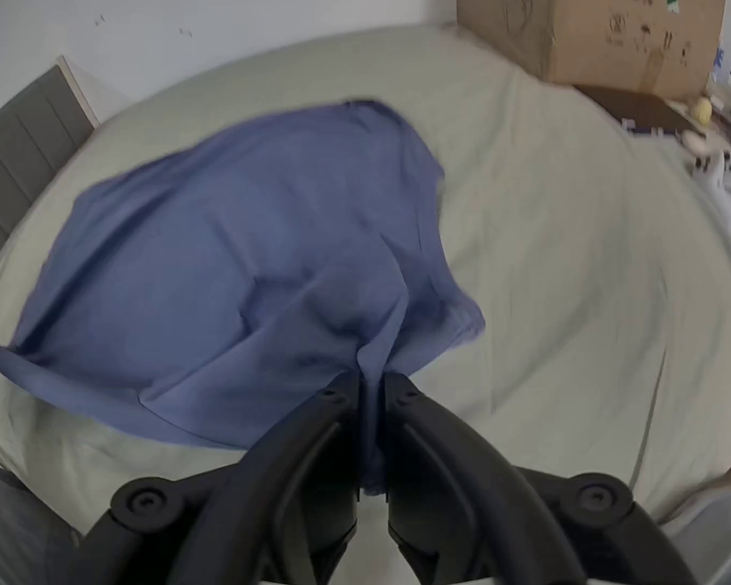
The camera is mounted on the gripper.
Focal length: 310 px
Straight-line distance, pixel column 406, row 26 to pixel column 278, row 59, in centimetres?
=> 42.0 cm
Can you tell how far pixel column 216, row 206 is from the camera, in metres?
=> 0.313 m
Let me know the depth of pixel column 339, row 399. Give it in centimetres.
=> 9.4 cm
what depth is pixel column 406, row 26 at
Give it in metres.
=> 0.695 m
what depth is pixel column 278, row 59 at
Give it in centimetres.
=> 64.5 cm
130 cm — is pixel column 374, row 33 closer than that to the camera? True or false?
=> true
